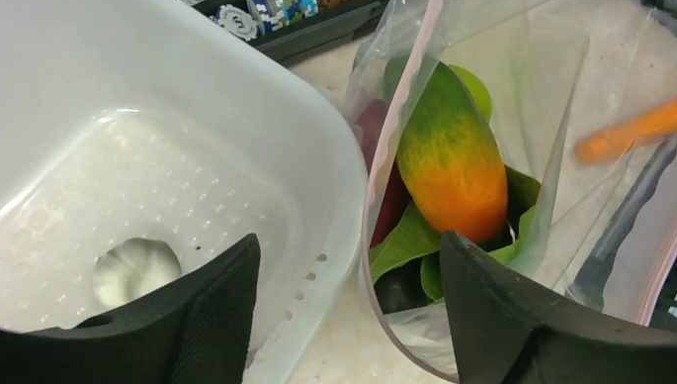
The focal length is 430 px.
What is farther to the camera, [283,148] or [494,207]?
[283,148]

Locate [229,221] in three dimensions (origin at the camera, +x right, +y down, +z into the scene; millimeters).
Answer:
(-94, 25, 376)

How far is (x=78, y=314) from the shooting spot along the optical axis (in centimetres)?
34.1

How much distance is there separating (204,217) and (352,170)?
182mm

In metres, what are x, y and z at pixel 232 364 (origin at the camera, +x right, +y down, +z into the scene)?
(-0.028, 0.045, 0.113)

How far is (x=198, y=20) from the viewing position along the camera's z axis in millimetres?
269

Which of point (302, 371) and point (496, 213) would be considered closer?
point (496, 213)

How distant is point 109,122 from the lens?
0.38m

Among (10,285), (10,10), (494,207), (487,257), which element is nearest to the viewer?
(487,257)

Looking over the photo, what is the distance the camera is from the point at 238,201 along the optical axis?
1.251ft

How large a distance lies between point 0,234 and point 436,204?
34.7 centimetres

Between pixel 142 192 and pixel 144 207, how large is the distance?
13mm

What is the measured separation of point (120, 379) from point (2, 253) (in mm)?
373

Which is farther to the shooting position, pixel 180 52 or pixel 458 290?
pixel 180 52

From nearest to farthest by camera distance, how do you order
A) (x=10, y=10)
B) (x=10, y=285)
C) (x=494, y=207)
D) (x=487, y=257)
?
(x=487, y=257) < (x=494, y=207) < (x=10, y=10) < (x=10, y=285)

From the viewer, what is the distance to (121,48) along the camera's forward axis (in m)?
0.32

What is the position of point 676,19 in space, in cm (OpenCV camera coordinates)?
(9.7, -4.9, 11.7)

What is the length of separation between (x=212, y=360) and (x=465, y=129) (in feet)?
0.57

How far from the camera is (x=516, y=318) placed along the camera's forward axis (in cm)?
7.9

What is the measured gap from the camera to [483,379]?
0.10 metres

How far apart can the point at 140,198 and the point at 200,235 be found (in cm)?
6.1

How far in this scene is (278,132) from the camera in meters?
0.30

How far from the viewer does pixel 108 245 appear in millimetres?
357
